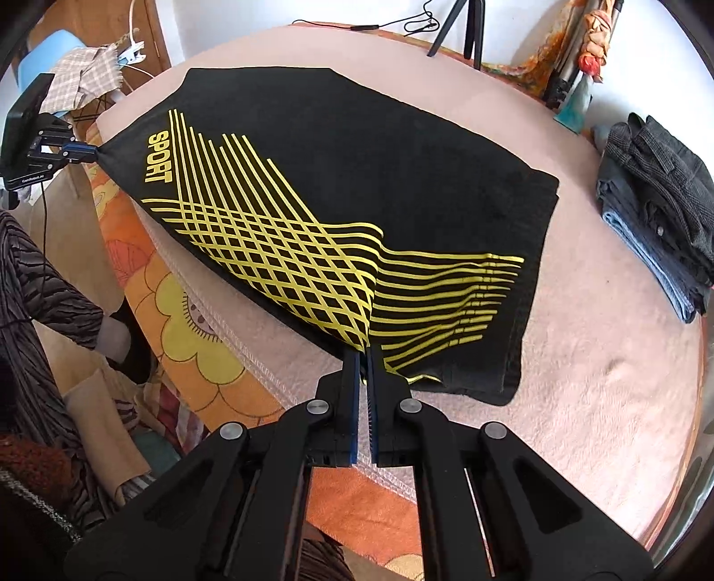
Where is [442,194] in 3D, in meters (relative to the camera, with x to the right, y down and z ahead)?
(0.059, -0.060, 0.176)

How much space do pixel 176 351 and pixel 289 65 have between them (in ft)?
1.313

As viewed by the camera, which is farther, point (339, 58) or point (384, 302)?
point (339, 58)

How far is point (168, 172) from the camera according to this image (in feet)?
0.600

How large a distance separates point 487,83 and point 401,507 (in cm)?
49.9

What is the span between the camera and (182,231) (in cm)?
15.9

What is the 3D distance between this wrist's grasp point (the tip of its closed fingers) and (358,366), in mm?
26

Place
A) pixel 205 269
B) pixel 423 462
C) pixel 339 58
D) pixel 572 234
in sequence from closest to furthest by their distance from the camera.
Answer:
pixel 423 462, pixel 205 269, pixel 572 234, pixel 339 58

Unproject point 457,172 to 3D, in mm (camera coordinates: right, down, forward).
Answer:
(77, -85, 189)

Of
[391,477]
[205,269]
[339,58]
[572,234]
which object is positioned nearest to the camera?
[391,477]

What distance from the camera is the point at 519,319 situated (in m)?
0.141

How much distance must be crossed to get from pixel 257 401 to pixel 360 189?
0.468ft

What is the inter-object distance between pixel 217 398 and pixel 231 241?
93 millimetres

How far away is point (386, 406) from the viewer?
0.079 meters

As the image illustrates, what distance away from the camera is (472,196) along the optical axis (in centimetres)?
17.9

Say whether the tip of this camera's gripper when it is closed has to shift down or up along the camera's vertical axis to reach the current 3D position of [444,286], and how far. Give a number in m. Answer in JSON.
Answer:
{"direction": "up", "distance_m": 0.034}

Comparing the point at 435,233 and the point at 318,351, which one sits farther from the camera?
the point at 435,233

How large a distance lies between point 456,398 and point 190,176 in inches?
9.57

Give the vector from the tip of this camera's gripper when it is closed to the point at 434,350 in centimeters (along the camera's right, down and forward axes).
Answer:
(3.8, -0.2, 0.4)

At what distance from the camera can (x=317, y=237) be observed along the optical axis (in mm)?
156

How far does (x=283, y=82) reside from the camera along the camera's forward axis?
241 mm

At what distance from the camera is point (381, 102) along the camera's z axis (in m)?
0.227

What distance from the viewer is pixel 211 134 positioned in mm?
202

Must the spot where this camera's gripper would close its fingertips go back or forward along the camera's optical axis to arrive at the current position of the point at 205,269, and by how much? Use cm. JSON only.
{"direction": "forward", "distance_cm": 2.3}

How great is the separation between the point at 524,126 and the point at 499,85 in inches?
5.35

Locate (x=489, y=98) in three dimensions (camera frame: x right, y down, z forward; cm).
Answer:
(17.9, -24.8, 27.7)

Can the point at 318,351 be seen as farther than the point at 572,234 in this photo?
No
